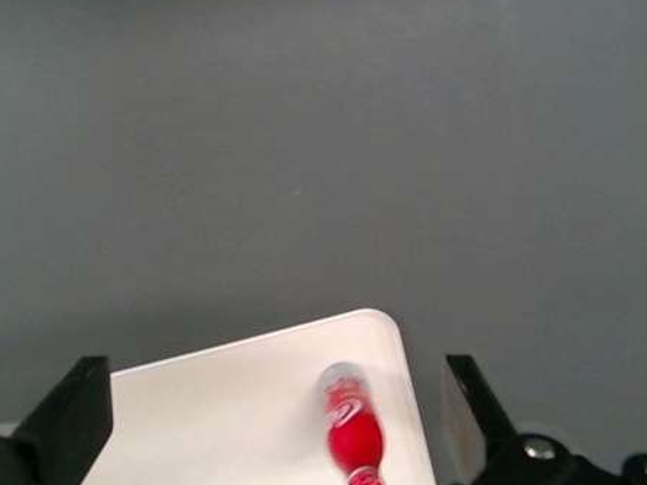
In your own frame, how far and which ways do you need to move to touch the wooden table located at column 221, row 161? not found
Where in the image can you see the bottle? column 352, row 434
